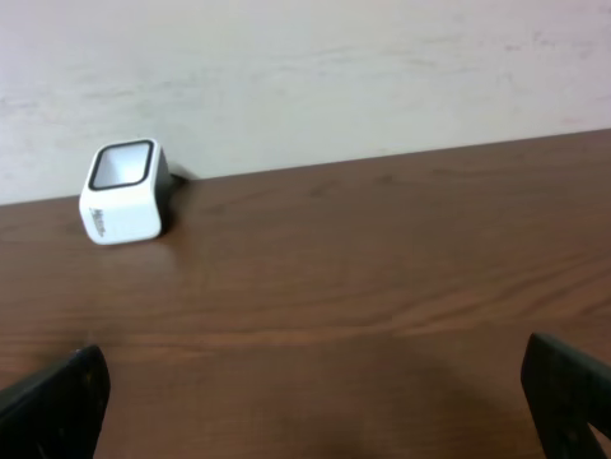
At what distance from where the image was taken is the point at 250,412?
27.9 centimetres

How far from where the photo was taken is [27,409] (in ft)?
0.235

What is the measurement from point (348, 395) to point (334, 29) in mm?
437

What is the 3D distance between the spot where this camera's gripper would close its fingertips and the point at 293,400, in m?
0.205

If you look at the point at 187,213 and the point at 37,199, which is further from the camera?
the point at 37,199

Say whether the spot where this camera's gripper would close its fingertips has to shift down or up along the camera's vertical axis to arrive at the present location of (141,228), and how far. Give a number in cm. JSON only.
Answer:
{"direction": "up", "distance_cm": 3.5}

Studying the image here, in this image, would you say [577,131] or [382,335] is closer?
[382,335]

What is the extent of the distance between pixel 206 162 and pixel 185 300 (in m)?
0.279

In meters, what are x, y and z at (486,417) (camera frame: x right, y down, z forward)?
(0.112, 0.116, 0.254)

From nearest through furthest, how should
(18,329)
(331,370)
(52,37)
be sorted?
(331,370) → (18,329) → (52,37)

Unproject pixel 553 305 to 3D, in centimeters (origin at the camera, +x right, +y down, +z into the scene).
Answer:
(19.6, 6.0, 32.4)

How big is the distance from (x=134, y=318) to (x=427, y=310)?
0.260 metres

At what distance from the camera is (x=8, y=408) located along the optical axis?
68mm

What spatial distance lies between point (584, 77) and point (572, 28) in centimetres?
7.2

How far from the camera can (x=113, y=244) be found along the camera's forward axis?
497 mm

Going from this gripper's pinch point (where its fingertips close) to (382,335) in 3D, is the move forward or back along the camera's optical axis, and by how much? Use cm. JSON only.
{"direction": "forward", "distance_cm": 22.6}

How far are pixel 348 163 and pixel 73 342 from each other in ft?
1.352

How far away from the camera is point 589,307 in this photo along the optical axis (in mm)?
317

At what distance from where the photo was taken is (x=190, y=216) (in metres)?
0.533

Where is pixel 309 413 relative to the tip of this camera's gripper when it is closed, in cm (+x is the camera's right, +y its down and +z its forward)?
(0.3, 8.7, 17.7)

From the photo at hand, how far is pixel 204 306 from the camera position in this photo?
37.9 centimetres

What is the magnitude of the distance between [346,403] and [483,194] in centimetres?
31.9

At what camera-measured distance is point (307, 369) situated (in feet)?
0.997

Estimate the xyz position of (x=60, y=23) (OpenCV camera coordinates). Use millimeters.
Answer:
(-305, -256, 509)

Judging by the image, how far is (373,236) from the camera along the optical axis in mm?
438

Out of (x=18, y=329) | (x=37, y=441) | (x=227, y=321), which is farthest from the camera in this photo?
(x=18, y=329)

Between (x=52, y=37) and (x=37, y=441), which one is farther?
(x=52, y=37)
